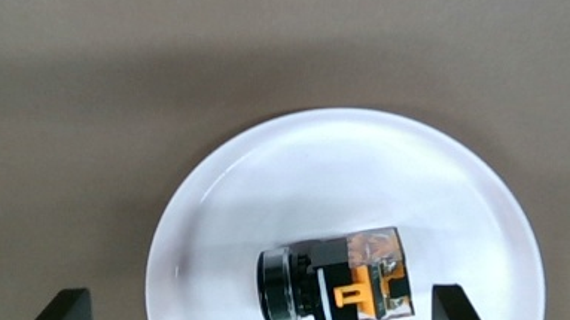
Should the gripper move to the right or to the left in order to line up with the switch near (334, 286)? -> right
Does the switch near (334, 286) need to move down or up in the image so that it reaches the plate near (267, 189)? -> up
